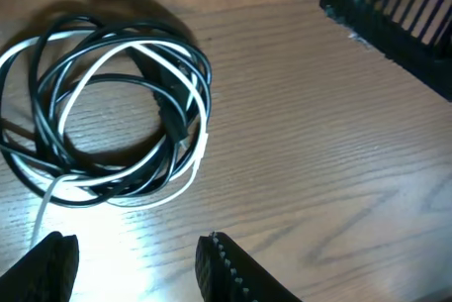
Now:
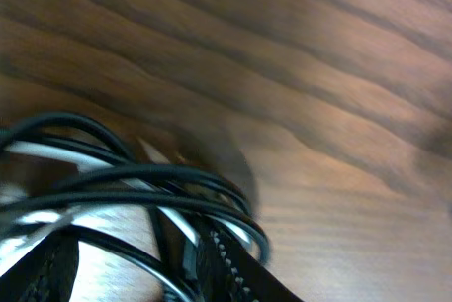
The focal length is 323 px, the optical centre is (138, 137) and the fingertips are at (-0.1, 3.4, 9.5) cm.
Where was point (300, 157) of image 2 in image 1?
out of view
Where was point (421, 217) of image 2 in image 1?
[308, 9]
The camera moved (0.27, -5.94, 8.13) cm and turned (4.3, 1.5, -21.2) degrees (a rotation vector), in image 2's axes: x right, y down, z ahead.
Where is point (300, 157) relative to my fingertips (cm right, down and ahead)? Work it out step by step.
Same point in image 1: out of view, so can't triangulate
Estimated depth ≈ 11.8 cm
Right of the camera = (x − centre x) × depth ÷ focal length = (300 − 138) × 11.8 ÷ 323 = 5.9 cm
Down from the camera = (y − centre y) × depth ÷ focal length = (157 − 137) × 11.8 ÷ 323 = 0.7 cm
From the fingertips = (right, down, depth) − fingertips = (5.9, 0.7, 11.8) − (-0.1, 3.4, 9.5) = (6.0, -2.7, 2.3) cm
If I closed now, would that point be between the fingertips? no
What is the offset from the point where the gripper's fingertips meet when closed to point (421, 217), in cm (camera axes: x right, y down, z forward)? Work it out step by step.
Same point in image 1: (308, 9)
Lens distortion: small
Corrected for the turn = (308, 9) rotated by (-4.3, -1.5, 21.2) degrees = (324, 103)
Disparity in y = 103 − 217 = -114 px
Pixels from centre = 103 − 137 = -34 px
Depth = (focal length × move down − pixels from centre × move ahead) ÷ disparity = (323 × (-5.94) − (-34) × 8.13) ÷ (-114) = (-1918.62 − (-276.42)) ÷ (-114) = -1642.2 ÷ (-114) = 14.4 cm
Right of the camera ≈ 12.8 cm
Down from the camera ≈ 3.6 cm
From the fingertips = (right, down, depth) − fingertips = (12.8, 3.6, 14.4) − (-0.1, 3.4, 9.5) = (12.9, 0.2, 4.9) cm
If I closed now, would that point be between the fingertips? no
